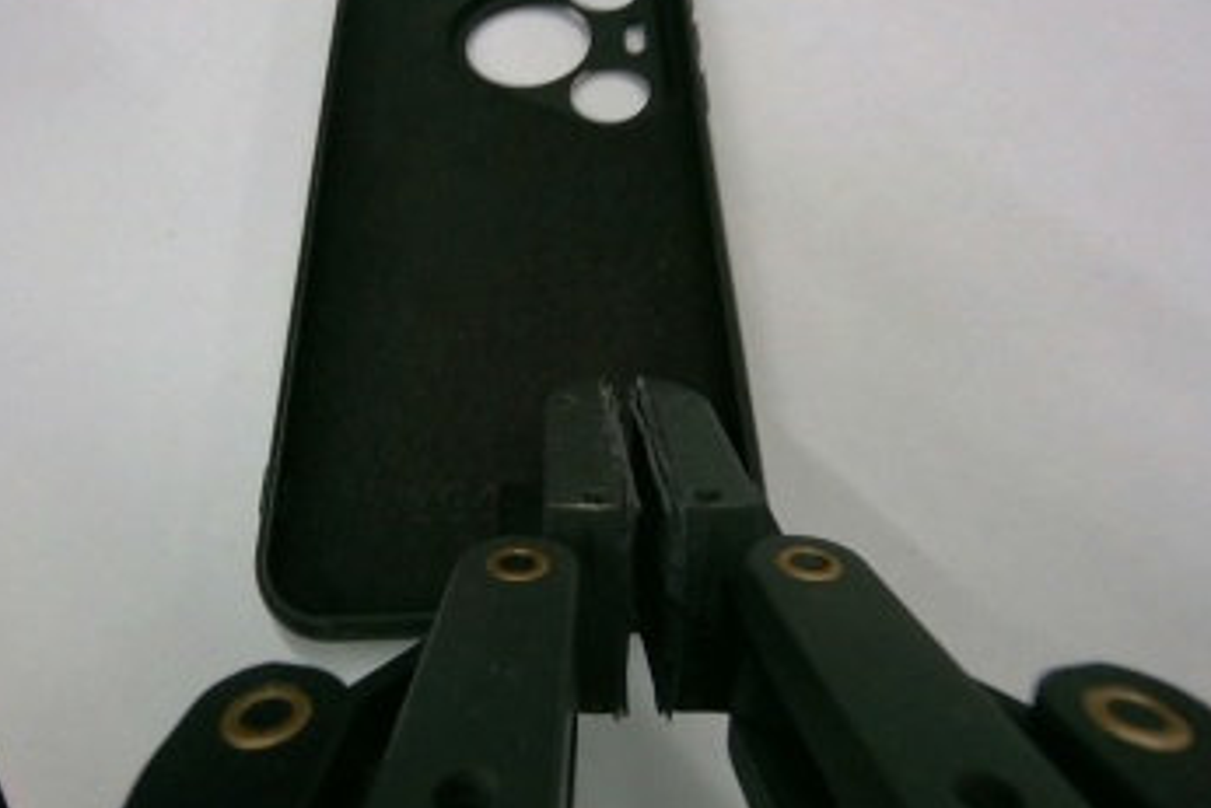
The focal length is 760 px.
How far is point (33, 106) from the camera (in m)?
0.174
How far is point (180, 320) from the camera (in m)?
0.147
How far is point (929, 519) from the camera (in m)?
0.124
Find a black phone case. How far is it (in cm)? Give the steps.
Pixel: (512, 267)
Edge pixels: (295, 307), (729, 307)
Span in pixels = 729 - 295 = 434 px
Physical span: about 8.1 cm
Distance = focal length * physical span / span in pixels = 760 * 8.1 / 434 = 14.2 cm
